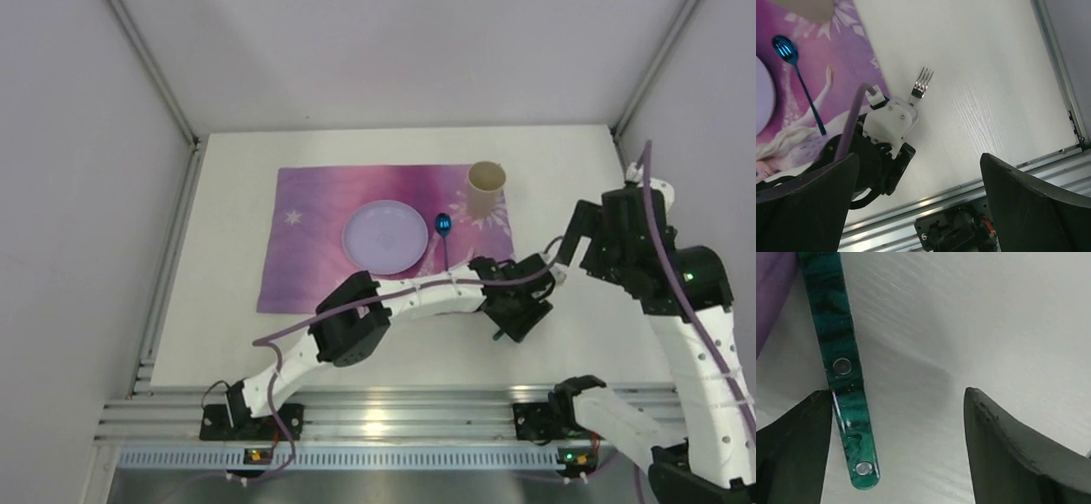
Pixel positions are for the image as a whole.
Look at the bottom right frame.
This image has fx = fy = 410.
> Estimate the left/right move needed to align the gripper with the green marbled handle located at [832, 325]. (Unit: millimeters) Positive means right.
-21
> What advance is still needed to bring the fingertips level with the green marbled handle located at [832, 325]? (Unit: millimeters)
9
